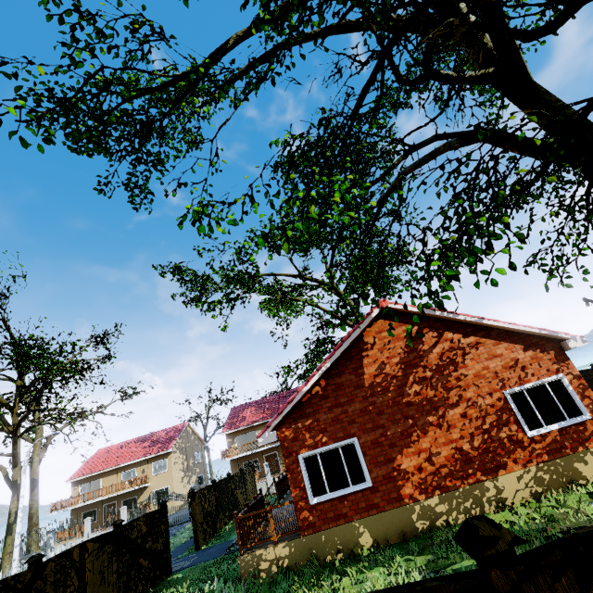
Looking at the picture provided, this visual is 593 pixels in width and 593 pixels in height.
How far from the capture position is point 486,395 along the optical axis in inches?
382

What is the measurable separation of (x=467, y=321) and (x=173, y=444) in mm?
38842

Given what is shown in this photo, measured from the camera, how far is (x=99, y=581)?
8992 millimetres

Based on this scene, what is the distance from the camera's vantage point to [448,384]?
998 centimetres

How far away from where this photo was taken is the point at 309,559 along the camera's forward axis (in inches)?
340

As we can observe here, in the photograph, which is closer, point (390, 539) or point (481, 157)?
point (481, 157)

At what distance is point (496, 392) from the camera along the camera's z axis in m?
9.70

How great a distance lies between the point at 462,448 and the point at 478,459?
482mm

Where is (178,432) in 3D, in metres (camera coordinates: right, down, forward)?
(-16.00, 18.38, 40.16)

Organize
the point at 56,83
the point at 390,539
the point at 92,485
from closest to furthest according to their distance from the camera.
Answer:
the point at 56,83, the point at 390,539, the point at 92,485

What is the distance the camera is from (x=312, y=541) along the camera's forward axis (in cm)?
878

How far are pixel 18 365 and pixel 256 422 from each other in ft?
77.8

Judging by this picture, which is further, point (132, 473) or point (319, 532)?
point (132, 473)

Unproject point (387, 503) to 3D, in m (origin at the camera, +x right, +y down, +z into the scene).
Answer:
(2.74, 6.22, 8.91)

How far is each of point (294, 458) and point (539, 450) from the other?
747 cm

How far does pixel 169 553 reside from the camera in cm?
1224

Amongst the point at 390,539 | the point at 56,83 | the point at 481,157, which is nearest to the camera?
the point at 481,157

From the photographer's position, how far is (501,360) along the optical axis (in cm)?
1005

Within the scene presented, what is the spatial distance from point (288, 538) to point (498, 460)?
6785 millimetres

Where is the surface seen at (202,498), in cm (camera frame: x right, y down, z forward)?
(-514, 1106, 1620)

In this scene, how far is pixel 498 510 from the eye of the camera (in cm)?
849

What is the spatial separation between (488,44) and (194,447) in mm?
49397

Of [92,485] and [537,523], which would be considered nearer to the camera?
[537,523]
